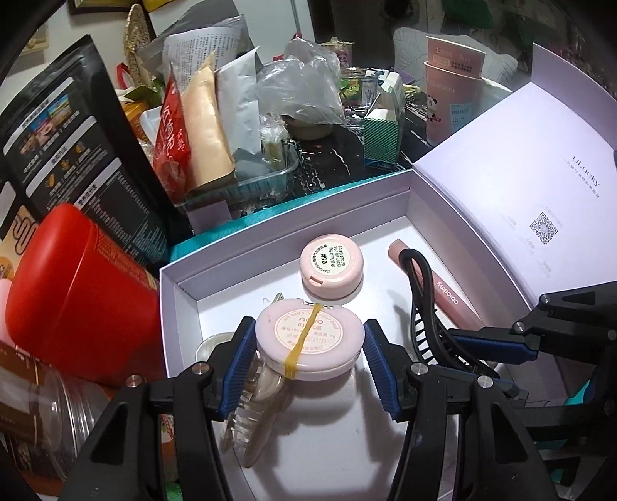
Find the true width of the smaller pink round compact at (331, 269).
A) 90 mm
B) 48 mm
B)
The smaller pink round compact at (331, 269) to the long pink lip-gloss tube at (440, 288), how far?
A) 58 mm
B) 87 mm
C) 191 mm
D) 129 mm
B)
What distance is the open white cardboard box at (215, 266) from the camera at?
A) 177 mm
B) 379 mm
A)
